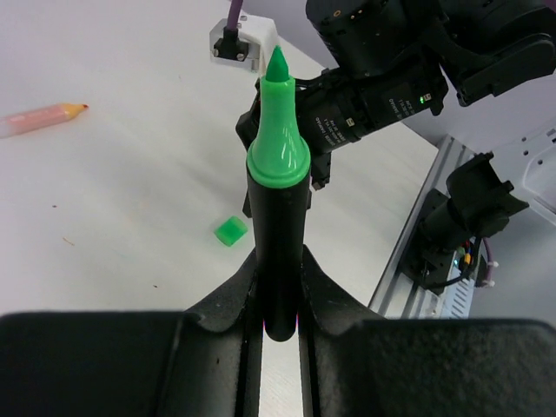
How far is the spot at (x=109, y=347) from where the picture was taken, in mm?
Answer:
33
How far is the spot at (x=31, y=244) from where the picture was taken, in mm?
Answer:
326
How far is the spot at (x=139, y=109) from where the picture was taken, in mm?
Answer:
468
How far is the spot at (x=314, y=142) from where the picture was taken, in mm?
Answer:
289
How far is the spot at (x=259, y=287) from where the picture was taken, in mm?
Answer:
105
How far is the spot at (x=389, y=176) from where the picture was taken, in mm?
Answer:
578
